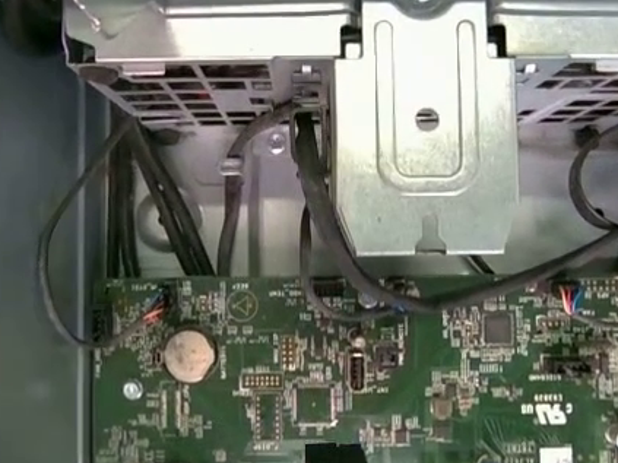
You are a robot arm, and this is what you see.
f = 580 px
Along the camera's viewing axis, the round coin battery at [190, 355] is 0.225 m out.
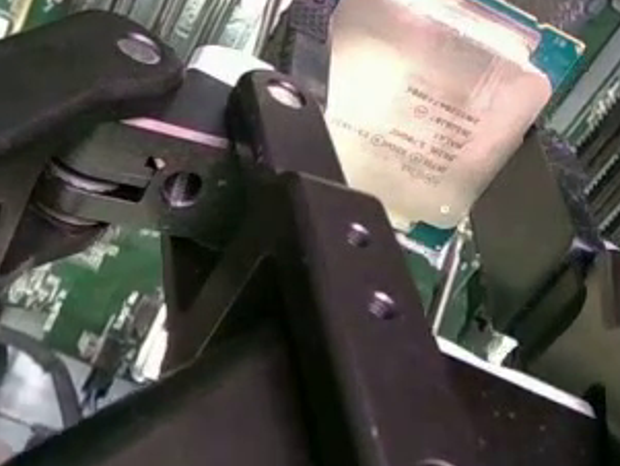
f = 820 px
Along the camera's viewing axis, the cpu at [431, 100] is 0.146 m out.
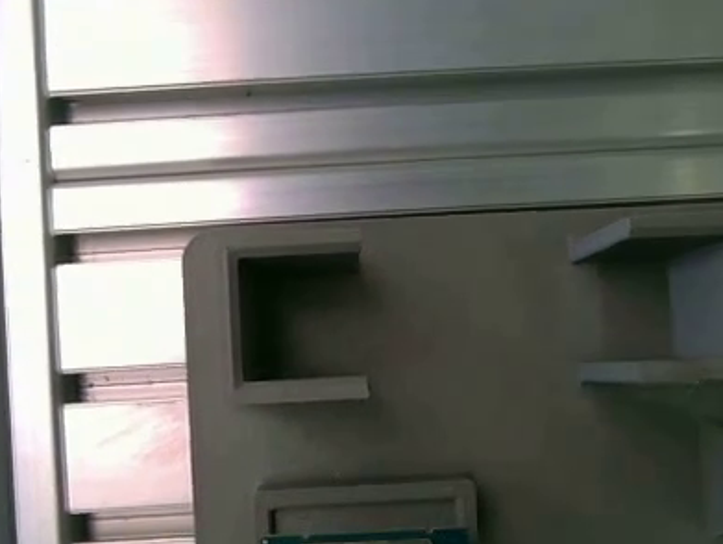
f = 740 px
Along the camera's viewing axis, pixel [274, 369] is 0.202 m out.
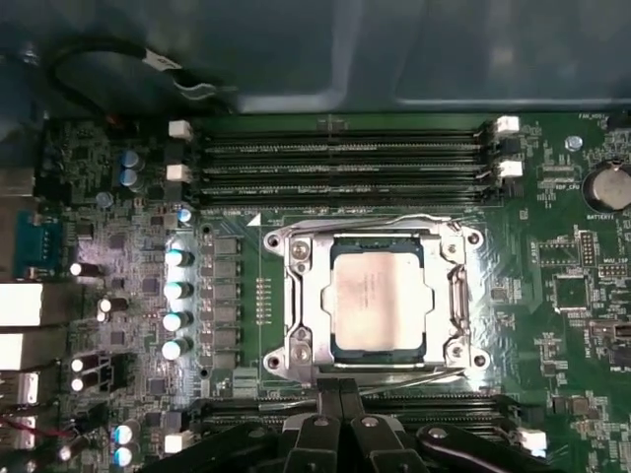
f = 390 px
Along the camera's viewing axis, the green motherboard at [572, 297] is 0.182 m out.
